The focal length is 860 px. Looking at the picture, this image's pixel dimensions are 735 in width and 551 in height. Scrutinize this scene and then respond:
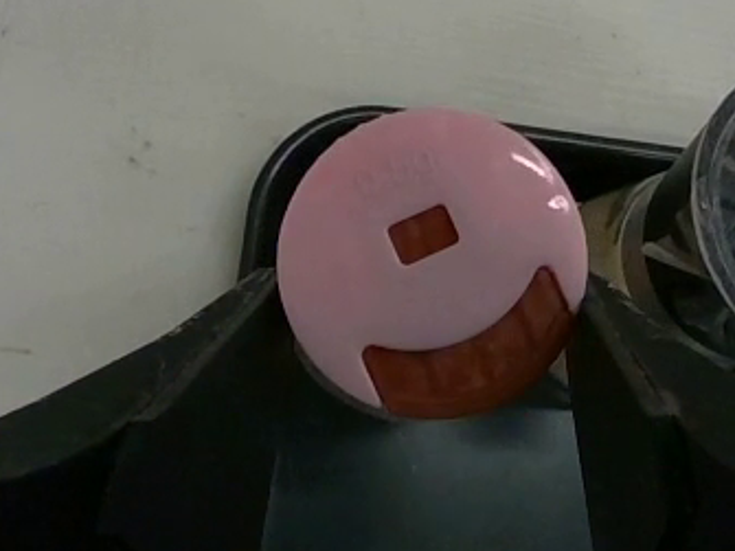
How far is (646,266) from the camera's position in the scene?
0.598 feet

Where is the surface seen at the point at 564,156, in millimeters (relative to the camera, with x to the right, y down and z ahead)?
(64, -38, 268)

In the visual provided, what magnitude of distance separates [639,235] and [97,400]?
13.0 cm

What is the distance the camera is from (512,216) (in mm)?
129

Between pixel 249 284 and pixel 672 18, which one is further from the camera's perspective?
pixel 672 18

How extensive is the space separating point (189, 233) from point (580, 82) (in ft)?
0.47

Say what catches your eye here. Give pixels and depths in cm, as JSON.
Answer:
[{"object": "pink-lidded bottle", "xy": [424, 262], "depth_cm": 13.1}]

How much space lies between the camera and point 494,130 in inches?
5.18

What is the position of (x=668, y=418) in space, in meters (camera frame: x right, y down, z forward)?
(0.029, 0.014, 0.081)

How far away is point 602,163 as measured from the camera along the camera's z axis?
0.27 m

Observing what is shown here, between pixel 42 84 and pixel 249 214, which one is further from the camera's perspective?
pixel 42 84

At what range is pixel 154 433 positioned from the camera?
8.8 centimetres

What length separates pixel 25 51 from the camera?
0.28m

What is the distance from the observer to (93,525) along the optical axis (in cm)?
7.5

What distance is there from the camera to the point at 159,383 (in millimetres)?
97

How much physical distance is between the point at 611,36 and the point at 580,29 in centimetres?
1.2

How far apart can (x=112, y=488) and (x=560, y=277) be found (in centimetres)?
7.4
